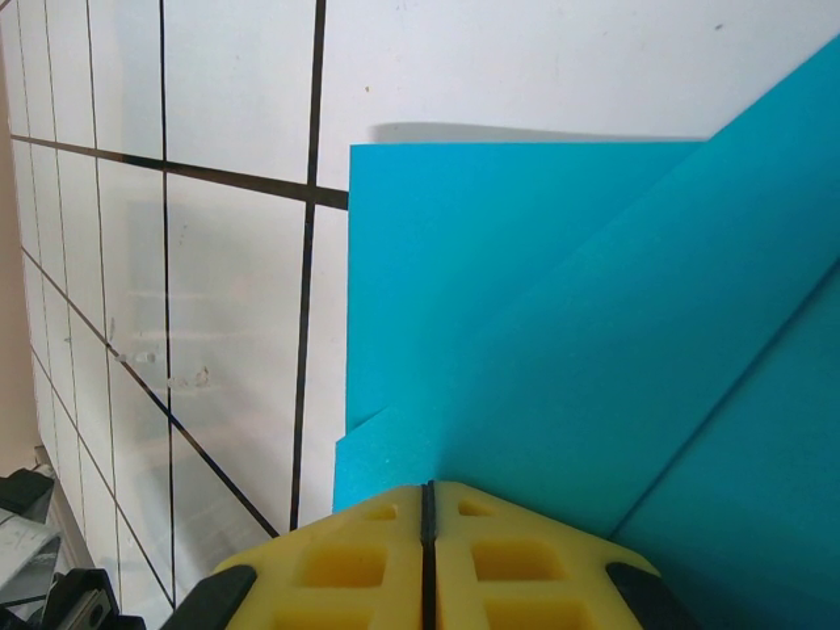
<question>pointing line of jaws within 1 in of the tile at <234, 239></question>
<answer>no</answer>
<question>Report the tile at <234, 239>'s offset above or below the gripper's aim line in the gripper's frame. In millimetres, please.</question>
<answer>Up by 26 mm.</answer>
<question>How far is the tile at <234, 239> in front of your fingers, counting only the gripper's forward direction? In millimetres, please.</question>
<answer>Approx. 78 mm.</answer>
